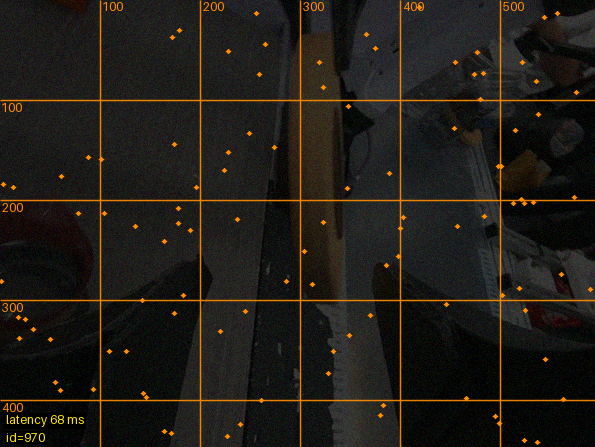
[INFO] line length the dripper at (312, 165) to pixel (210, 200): 354 mm
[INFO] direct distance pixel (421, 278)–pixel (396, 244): 69 mm
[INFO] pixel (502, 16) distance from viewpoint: 344 mm
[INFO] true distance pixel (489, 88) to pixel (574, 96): 4126 mm
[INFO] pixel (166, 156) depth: 444 mm
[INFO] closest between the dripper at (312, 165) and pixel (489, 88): the dripper at (312, 165)
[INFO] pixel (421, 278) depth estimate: 602 mm
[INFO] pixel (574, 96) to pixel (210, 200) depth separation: 3444 mm
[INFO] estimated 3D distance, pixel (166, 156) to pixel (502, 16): 379 mm
